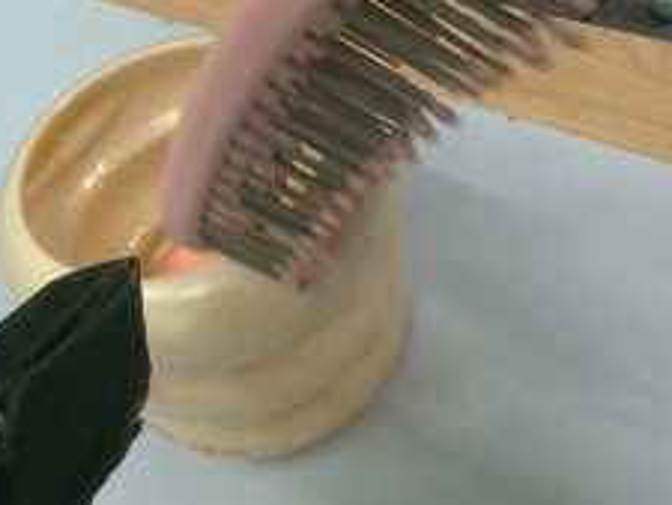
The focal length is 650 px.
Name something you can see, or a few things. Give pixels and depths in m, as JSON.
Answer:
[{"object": "pink bristled hairbrush", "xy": [347, 67], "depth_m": 0.103}]

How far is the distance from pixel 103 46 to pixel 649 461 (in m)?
0.326

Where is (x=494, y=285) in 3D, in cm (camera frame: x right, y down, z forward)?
(5.8, 1.2, 23.6)

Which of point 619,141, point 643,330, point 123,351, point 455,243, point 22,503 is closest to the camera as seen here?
point 22,503

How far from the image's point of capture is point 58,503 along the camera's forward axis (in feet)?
0.228

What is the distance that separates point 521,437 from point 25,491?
170mm

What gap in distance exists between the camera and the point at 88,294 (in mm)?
81

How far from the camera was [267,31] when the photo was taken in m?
0.094

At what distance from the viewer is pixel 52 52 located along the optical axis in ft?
1.184

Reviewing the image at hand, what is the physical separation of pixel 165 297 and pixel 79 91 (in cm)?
7.5

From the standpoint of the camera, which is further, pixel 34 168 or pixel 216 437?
pixel 216 437

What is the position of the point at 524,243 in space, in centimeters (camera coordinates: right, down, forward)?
(7.1, -0.3, 24.4)

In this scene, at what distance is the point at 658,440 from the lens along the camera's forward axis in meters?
0.196

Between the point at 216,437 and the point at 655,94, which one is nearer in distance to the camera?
the point at 216,437

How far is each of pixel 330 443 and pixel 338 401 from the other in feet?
0.083

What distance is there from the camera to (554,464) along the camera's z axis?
198 millimetres

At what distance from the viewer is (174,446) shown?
0.221m

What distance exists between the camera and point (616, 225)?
0.793ft
